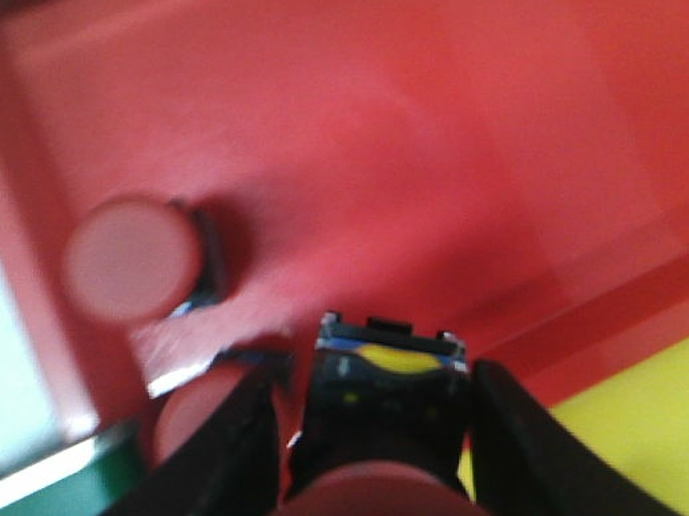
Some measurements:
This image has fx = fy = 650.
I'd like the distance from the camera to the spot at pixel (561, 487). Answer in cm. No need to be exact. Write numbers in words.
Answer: eight centimetres
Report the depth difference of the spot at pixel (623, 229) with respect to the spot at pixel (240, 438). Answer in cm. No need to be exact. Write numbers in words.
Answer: nineteen centimetres
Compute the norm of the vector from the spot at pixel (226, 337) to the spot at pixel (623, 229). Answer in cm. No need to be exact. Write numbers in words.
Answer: eighteen centimetres
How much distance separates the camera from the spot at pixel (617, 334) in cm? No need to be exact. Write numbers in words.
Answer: twenty-five centimetres
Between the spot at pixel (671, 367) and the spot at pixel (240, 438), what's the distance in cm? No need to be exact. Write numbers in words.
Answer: twenty-five centimetres
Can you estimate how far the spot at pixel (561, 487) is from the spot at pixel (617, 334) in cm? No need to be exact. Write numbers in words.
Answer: nineteen centimetres
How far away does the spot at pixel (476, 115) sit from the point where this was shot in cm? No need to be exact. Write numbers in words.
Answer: twenty-eight centimetres
